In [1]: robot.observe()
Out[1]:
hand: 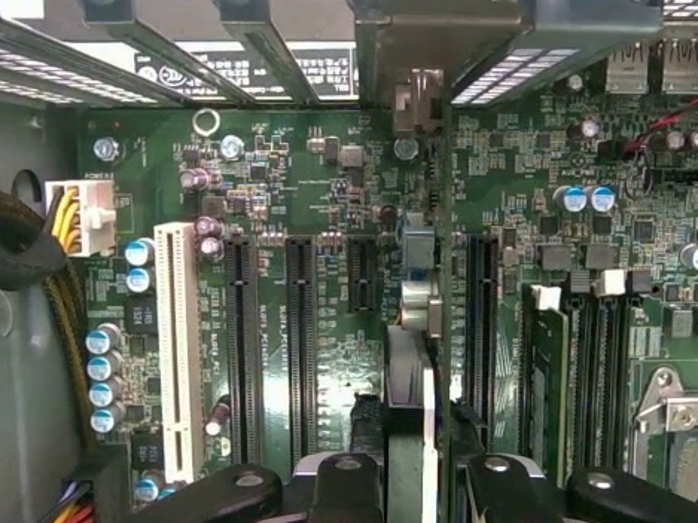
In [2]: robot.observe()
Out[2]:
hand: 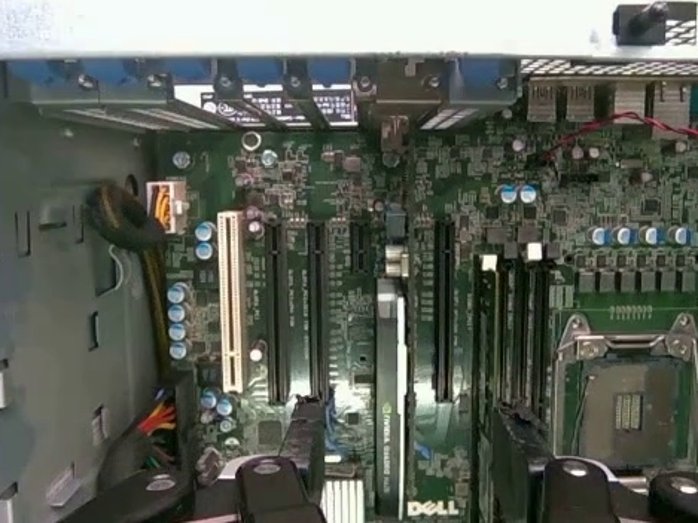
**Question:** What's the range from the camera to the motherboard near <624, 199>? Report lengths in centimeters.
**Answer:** 28.0

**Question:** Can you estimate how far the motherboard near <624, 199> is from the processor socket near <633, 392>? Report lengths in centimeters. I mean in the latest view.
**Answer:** 9.9

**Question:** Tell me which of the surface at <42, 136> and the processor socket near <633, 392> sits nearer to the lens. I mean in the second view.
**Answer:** surface at <42, 136>

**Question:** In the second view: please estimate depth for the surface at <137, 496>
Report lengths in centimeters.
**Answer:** 9.5

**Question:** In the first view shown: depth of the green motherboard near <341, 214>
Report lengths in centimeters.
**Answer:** 20.0

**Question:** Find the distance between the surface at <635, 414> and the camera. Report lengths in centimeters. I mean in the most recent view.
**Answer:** 29.4

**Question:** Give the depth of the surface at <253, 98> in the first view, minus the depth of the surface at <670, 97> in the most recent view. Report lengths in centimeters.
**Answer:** -6.2

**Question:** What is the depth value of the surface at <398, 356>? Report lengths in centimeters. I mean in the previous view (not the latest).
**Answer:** 14.5

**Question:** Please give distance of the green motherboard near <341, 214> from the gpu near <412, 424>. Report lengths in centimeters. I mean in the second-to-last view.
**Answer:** 8.7

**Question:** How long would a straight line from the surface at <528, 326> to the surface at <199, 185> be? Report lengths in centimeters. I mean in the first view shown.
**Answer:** 12.1

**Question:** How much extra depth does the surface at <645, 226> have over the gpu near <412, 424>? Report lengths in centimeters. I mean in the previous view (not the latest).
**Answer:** 6.4

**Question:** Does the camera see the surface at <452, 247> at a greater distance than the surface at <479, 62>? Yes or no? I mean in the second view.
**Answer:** yes

